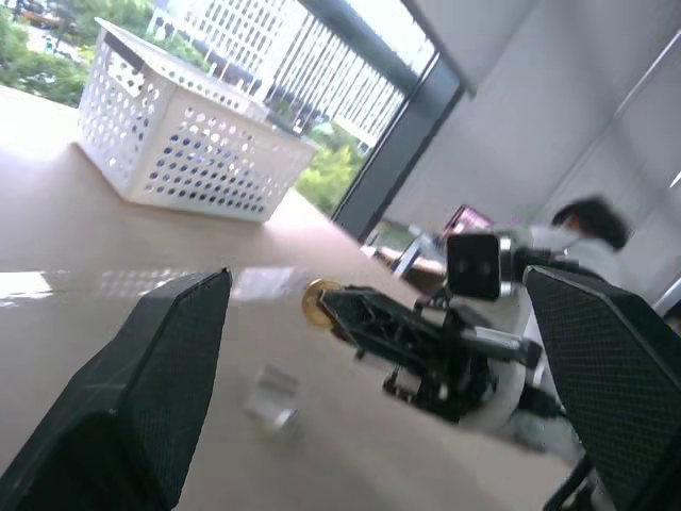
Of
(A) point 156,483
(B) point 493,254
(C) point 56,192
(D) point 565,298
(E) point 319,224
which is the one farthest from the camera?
(E) point 319,224

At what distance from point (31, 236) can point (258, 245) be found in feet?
0.854

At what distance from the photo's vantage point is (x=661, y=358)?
0.061 meters

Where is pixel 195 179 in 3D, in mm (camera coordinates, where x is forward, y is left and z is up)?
(449, 155, 81)

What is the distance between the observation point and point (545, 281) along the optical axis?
0.096m

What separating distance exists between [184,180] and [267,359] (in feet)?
0.732

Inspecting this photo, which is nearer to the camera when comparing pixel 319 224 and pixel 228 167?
pixel 228 167

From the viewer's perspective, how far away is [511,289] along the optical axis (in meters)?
0.228

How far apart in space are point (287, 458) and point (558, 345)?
0.668 feet

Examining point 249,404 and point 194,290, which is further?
point 249,404

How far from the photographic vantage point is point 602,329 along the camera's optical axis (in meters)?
0.072

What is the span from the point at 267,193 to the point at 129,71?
0.202m

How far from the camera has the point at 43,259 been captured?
0.914 feet

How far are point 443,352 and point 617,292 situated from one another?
0.165m

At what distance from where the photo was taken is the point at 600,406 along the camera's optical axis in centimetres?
7.3

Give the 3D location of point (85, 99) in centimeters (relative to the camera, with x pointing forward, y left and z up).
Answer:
(46.0, 28.1, 17.2)

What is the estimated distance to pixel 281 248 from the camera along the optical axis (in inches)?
22.13

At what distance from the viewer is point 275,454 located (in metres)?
0.246

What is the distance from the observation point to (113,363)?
2.43 inches

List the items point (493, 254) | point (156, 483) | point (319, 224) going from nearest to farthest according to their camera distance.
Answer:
point (156, 483)
point (493, 254)
point (319, 224)

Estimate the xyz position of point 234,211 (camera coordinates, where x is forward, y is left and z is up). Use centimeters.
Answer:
(52.3, 13.1, 5.5)
